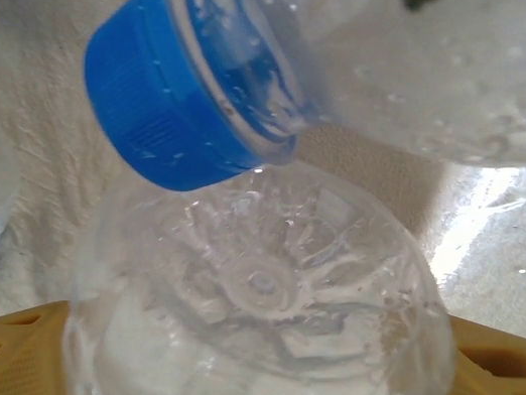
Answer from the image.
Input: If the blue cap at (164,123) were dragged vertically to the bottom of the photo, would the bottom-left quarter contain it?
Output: yes
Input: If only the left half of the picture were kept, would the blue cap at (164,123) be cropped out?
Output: no
